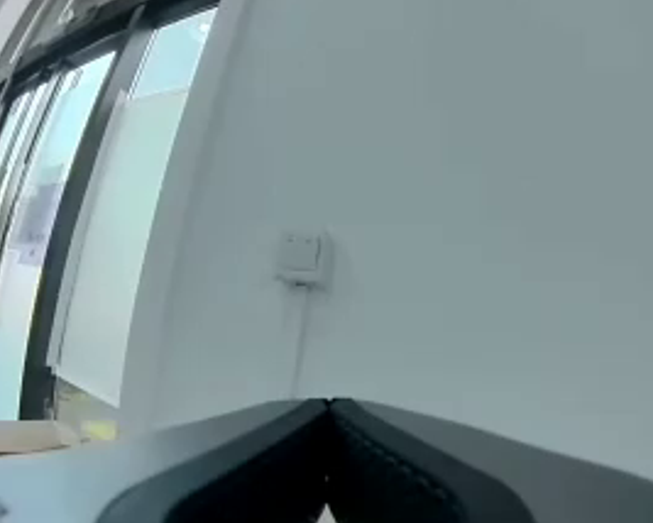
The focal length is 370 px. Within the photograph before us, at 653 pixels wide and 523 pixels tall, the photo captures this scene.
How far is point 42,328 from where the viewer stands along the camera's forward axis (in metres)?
1.352

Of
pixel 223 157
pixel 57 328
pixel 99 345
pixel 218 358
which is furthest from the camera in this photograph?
pixel 57 328

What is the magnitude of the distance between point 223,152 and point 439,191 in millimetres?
453

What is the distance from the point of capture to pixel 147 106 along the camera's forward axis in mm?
1430

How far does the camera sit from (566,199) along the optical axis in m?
0.477

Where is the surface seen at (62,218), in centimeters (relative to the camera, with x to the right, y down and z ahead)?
(-115.0, -16.2, 140.9)

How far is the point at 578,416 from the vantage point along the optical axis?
1.394ft

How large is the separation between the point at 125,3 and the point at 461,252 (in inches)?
86.94

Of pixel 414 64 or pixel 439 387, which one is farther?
pixel 414 64

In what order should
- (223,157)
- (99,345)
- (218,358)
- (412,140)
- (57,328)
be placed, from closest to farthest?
(412,140), (218,358), (223,157), (99,345), (57,328)

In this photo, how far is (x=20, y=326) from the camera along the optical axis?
1.521 m

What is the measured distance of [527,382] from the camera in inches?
18.13

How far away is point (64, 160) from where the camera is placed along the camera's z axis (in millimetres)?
1628

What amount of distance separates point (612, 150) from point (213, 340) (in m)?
0.733

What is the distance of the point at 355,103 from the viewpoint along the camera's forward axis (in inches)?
25.29

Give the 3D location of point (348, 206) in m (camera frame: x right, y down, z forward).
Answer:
(0.037, -0.091, 0.612)

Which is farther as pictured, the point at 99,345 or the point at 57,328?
the point at 57,328

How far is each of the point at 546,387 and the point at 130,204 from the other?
142.6 cm

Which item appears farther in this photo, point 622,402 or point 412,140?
point 412,140

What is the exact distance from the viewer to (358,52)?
0.662 m

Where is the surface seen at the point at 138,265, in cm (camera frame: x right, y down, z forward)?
(-67.1, 2.3, 124.6)

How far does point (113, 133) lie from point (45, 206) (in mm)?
570

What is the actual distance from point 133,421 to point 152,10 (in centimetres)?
190.6
